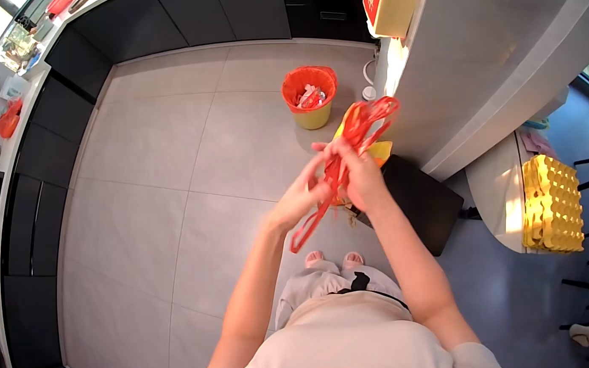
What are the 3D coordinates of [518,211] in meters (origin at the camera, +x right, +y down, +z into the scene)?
(0.805, 0.076, 0.674)

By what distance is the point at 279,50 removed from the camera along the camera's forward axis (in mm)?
1728

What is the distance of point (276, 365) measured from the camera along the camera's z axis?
0.718ft

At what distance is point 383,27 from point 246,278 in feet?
2.065

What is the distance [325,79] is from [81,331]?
7.982ft

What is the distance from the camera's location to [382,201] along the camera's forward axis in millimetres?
367

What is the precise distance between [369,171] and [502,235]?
81.2 centimetres

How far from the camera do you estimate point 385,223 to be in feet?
1.228

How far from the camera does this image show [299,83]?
4.585 feet

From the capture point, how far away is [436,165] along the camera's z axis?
1068 millimetres

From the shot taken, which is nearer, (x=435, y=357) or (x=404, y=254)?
(x=435, y=357)

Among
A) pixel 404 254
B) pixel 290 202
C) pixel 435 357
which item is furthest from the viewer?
pixel 290 202

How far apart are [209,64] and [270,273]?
74.35 inches

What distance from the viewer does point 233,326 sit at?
361mm

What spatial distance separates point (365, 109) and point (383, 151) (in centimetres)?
56.7

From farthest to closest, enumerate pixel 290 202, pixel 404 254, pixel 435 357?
pixel 290 202
pixel 404 254
pixel 435 357

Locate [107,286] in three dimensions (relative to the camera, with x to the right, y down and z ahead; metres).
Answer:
(-1.331, 0.696, 1.396)

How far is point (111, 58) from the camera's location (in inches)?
68.93

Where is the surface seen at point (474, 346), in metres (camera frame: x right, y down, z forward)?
(0.214, 0.184, 0.205)

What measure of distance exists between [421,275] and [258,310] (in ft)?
0.863

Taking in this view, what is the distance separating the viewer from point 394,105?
0.369 metres
